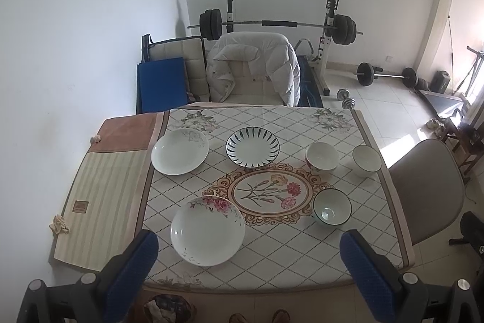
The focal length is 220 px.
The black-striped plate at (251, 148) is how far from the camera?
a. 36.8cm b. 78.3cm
b.
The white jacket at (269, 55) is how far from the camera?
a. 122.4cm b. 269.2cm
a.
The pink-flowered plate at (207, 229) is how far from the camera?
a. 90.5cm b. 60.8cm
b.
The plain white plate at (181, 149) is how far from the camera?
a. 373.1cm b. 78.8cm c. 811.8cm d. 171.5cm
b.
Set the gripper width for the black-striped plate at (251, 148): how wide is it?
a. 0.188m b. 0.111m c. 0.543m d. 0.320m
a.
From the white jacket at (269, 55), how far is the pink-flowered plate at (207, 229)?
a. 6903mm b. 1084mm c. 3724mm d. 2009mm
b.
